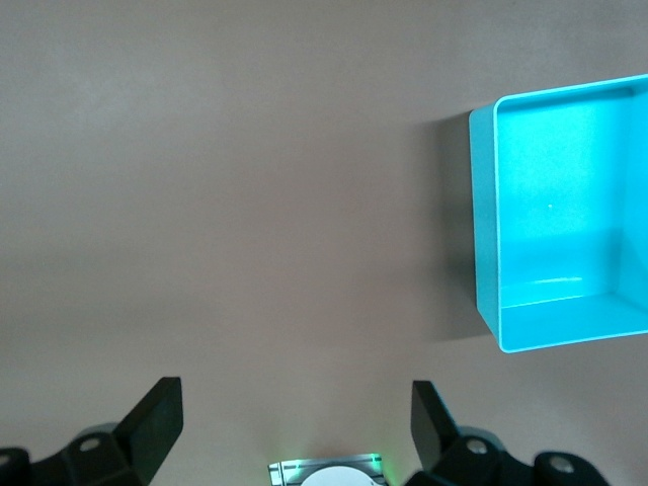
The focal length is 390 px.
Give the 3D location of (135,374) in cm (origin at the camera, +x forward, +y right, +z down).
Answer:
(62.7, -30.8, 20.9)

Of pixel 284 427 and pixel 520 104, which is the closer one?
pixel 520 104

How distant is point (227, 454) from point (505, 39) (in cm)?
76.8

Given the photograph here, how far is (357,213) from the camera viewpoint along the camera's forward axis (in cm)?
56.3

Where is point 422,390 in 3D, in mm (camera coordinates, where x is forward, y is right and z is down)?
(136, 33, 51)

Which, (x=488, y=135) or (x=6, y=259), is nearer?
(x=488, y=135)

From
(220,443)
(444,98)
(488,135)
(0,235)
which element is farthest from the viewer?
(220,443)

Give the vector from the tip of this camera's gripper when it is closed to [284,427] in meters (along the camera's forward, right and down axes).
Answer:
(0.499, -0.061, 0.252)

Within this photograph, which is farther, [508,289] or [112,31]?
[508,289]

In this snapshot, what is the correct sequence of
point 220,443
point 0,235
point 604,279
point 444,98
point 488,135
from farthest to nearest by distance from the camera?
point 220,443 → point 604,279 → point 0,235 → point 444,98 → point 488,135

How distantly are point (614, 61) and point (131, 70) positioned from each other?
63.4cm

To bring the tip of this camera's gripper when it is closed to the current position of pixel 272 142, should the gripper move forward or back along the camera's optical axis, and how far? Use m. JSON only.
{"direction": "forward", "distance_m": 0.368}

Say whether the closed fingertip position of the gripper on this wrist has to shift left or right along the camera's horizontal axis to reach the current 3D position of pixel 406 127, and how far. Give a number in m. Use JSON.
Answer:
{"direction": "right", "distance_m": 0.119}

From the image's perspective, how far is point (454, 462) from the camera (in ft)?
0.323

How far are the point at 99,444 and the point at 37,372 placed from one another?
2.198ft

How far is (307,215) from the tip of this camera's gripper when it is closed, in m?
0.411

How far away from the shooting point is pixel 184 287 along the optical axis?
588 mm

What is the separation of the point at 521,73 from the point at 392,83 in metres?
0.173

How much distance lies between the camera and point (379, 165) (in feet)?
1.787

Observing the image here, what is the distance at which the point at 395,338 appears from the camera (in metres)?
0.621

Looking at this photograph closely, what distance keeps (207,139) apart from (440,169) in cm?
32.5

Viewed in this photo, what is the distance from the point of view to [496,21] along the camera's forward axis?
0.498m

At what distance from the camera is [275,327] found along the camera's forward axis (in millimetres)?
610

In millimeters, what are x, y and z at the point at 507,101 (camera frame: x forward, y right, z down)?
(471, 220, -173)

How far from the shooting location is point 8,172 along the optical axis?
534 millimetres

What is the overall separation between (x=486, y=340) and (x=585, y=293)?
0.169m

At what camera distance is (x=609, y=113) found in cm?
53.2
